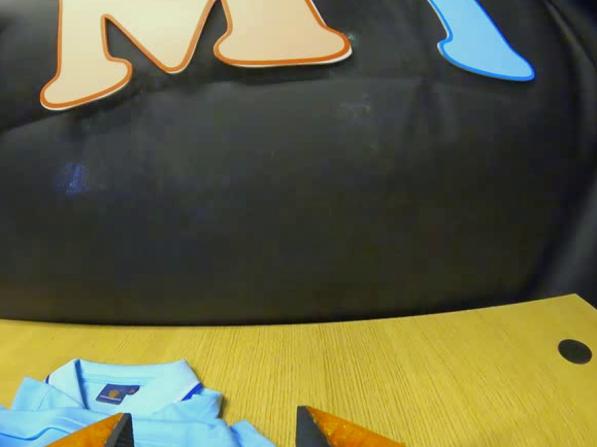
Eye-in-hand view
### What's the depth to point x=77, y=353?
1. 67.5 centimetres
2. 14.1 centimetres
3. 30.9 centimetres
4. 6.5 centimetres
3

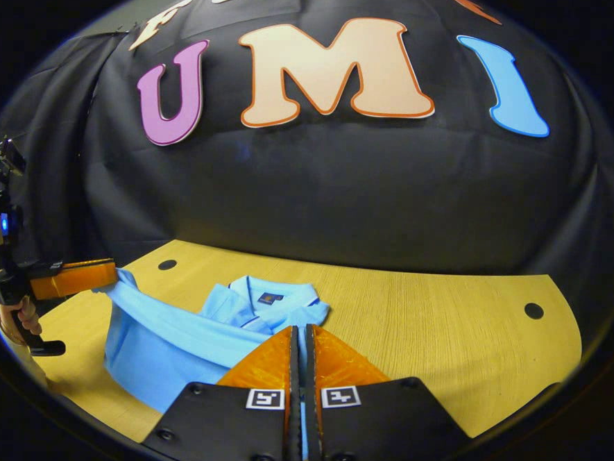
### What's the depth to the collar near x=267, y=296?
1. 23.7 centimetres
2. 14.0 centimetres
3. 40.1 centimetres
3

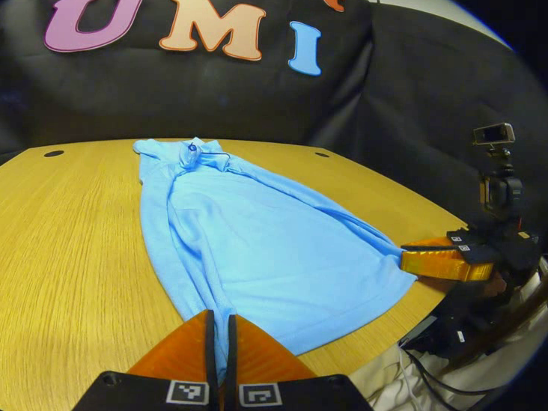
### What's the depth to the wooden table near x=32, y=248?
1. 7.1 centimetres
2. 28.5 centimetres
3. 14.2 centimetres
3

